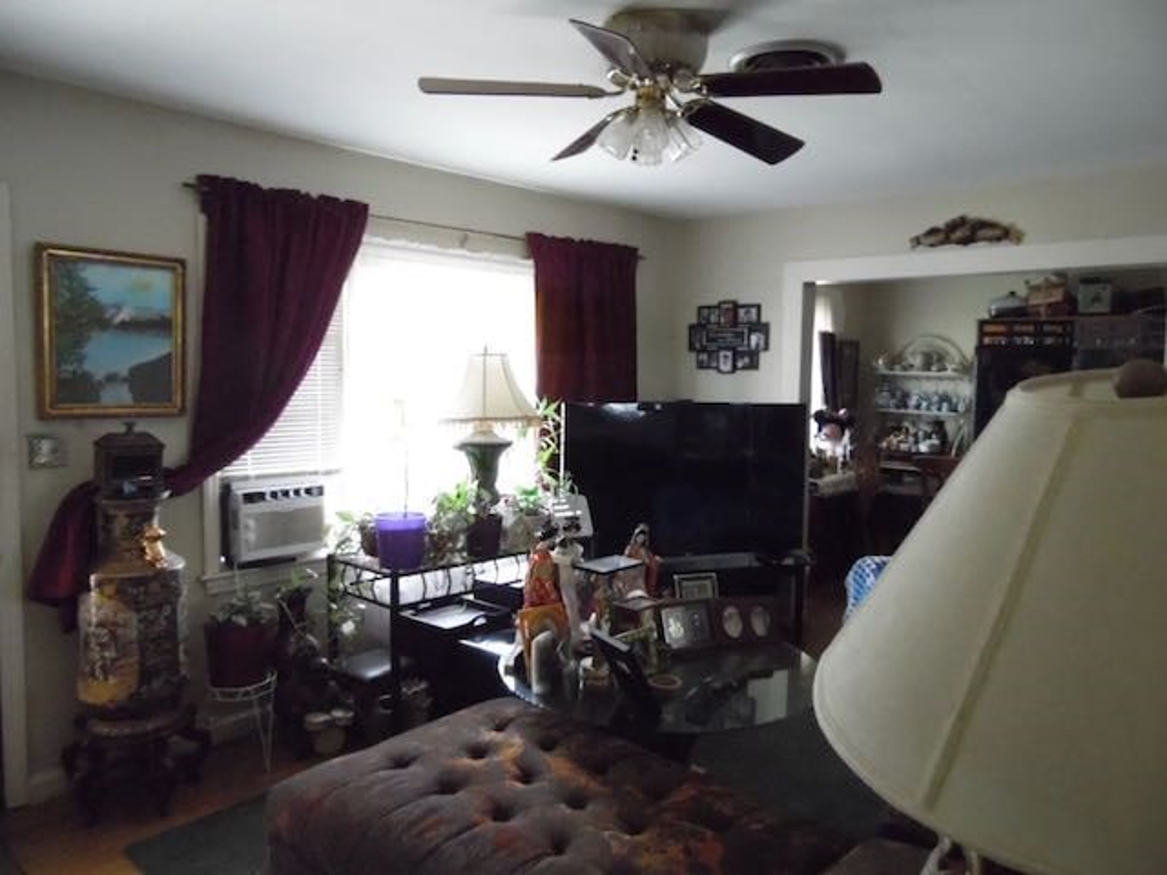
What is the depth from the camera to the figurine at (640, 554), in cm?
294.5
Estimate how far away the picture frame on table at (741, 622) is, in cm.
279.9
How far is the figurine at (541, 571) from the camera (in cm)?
265.2
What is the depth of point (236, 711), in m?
3.22
